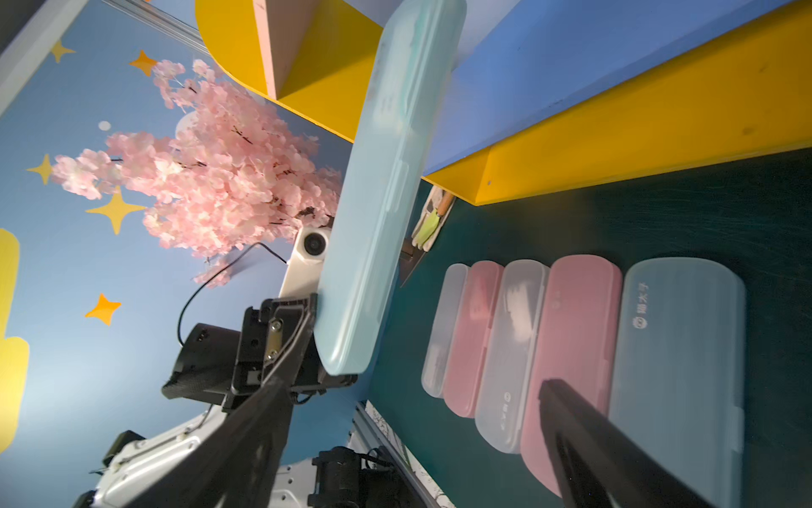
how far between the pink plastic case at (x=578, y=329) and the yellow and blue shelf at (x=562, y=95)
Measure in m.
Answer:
0.212
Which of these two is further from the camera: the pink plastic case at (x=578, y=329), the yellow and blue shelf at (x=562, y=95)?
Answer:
pink plastic case
